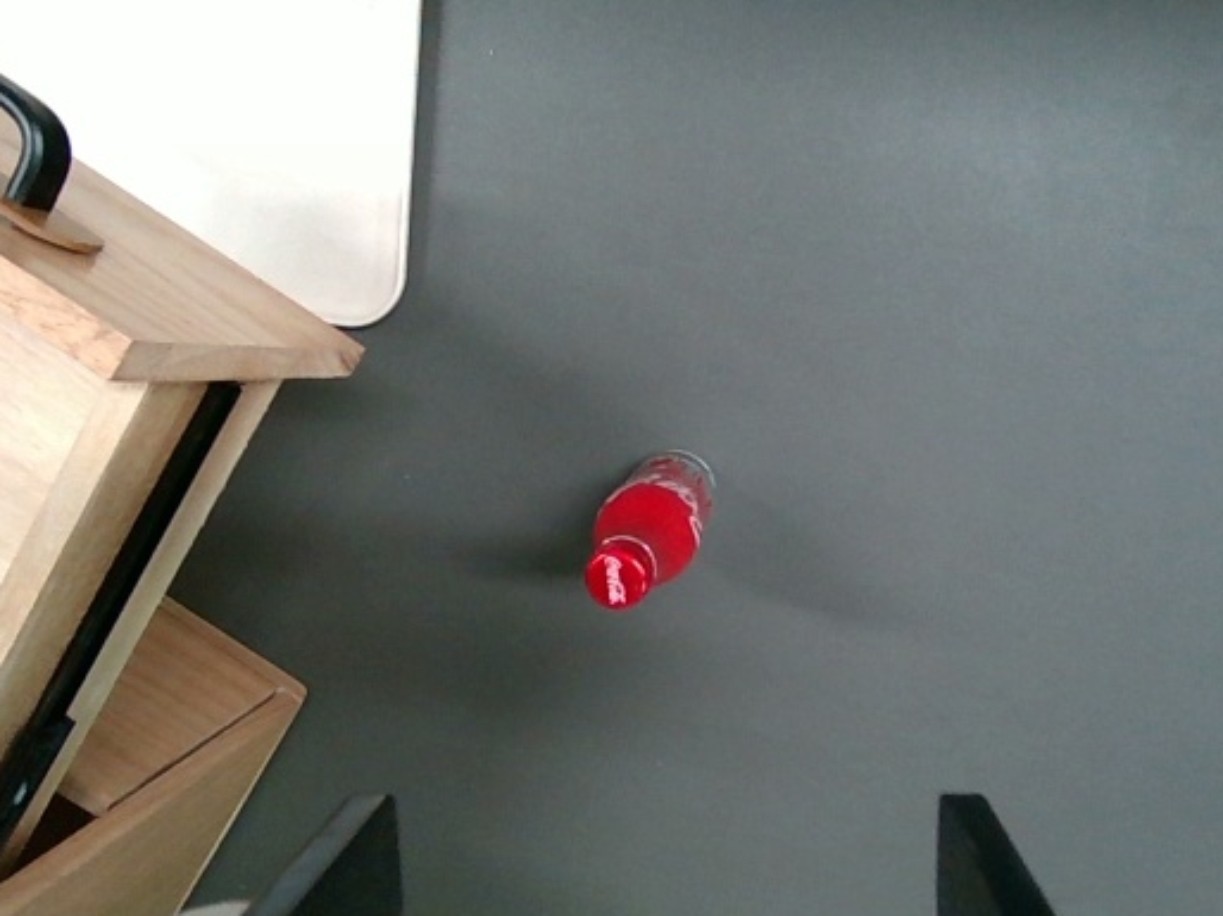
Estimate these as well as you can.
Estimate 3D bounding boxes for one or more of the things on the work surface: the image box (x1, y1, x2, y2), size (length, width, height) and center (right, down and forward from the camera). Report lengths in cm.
1. red soda bottle: [585, 452, 714, 609]; [4.4, 4.3, 19.1]; [2.7, 2.5, 47.6] cm

